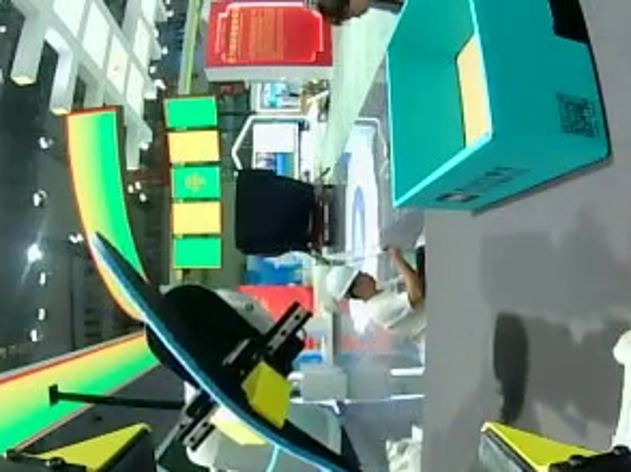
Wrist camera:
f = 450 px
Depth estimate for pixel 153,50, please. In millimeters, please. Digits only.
7963
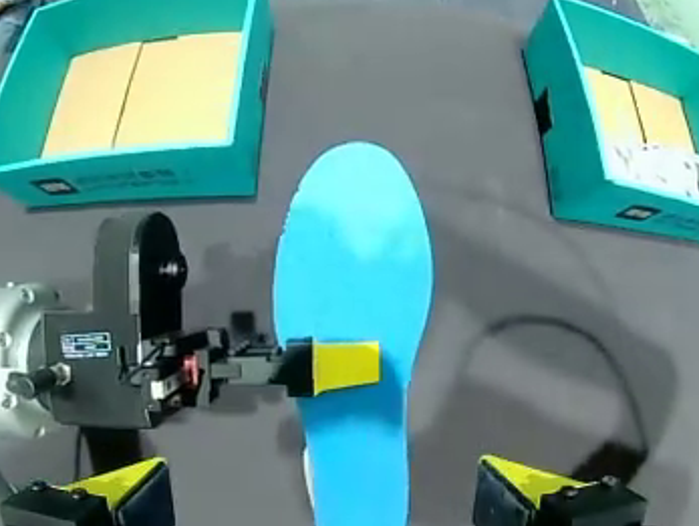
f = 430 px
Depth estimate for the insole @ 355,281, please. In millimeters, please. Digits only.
229
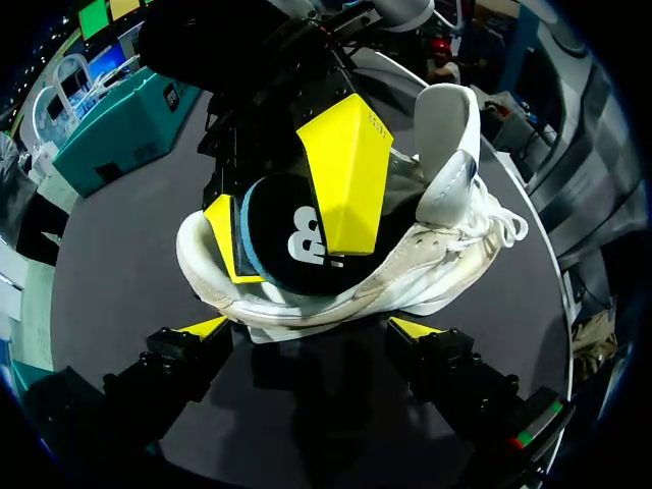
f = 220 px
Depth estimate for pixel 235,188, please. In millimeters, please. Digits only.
102
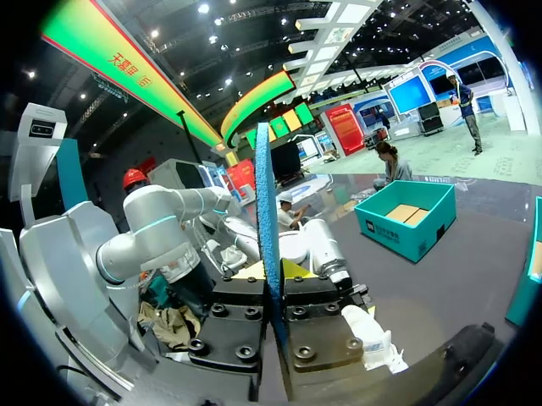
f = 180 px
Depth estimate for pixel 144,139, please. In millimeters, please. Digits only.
5961
